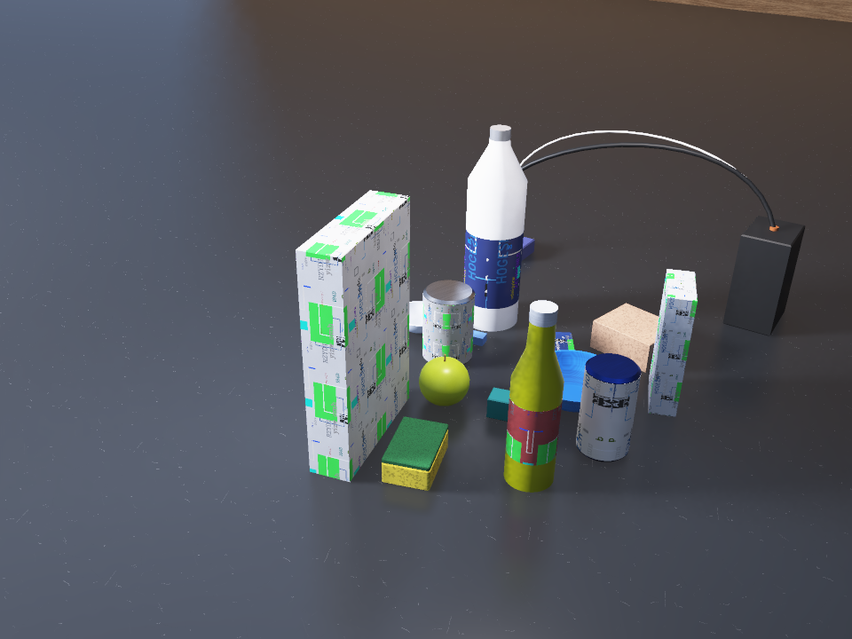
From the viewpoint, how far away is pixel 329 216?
68.67 inches

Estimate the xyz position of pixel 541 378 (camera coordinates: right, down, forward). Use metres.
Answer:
(0.127, 0.065, 0.937)

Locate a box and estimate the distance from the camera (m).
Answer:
(355, 330), 0.946 m

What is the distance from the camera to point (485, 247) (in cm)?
127.4

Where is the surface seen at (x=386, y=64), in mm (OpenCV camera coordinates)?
(-137, -886, 2975)

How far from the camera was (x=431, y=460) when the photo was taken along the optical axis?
999 mm

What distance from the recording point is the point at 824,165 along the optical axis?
2076 mm

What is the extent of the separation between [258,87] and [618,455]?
78.47 inches

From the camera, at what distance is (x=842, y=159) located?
6.958 feet

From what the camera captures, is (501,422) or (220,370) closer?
(501,422)

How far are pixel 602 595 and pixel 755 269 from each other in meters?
0.650

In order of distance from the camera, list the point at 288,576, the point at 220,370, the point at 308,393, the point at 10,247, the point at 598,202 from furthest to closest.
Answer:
the point at 598,202 > the point at 10,247 > the point at 220,370 > the point at 308,393 > the point at 288,576

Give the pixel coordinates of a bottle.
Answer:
[535, 406]

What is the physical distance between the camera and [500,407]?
3.681 ft

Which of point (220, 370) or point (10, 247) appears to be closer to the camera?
point (220, 370)

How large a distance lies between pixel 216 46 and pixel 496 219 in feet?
7.574

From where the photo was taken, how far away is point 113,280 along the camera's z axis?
1476 mm

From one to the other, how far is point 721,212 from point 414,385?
926 millimetres

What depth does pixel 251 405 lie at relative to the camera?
3.789ft
